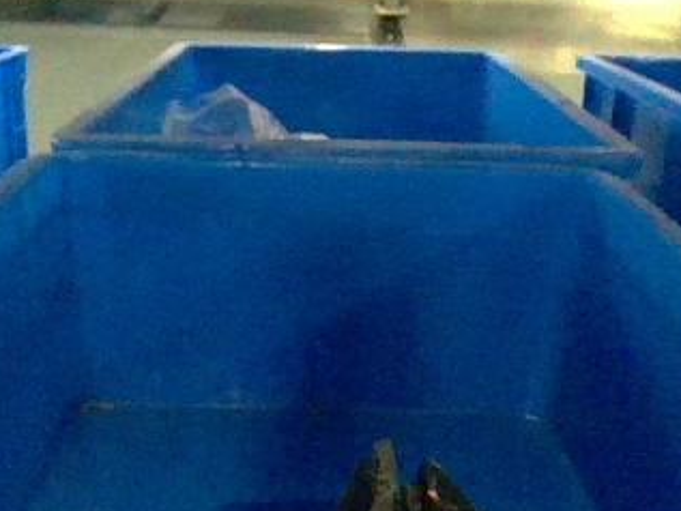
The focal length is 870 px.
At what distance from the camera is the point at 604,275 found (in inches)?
17.39

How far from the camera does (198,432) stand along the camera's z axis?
0.501m

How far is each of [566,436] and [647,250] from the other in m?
0.138

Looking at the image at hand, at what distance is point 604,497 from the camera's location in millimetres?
424

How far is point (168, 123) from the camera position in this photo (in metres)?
0.756

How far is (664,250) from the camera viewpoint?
381 mm

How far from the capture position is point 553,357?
50.2 cm

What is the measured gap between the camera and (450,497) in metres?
0.091

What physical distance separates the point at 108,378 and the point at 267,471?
0.399ft

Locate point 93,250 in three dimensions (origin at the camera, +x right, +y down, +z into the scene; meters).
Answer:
(-0.142, -0.003, 0.495)

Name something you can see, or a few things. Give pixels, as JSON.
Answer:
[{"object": "bin", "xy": [323, 282]}]

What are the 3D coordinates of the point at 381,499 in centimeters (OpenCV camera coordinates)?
(0.4, 2.5, 8.9)

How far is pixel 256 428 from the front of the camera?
1.662 ft
